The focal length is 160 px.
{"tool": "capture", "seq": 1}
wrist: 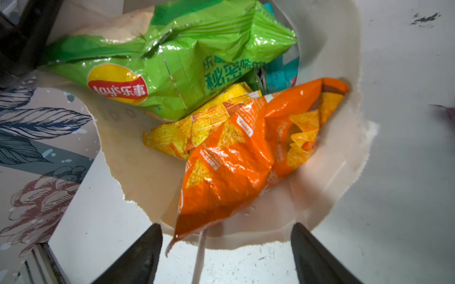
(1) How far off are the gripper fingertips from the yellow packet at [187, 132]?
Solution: 3.1 inches
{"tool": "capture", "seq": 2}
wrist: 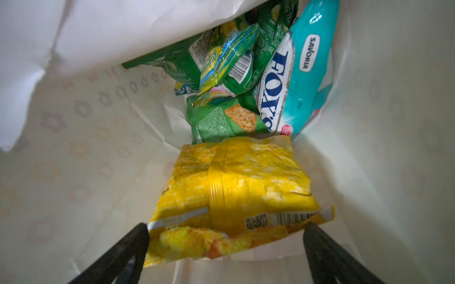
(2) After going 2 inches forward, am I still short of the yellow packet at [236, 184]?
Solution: No
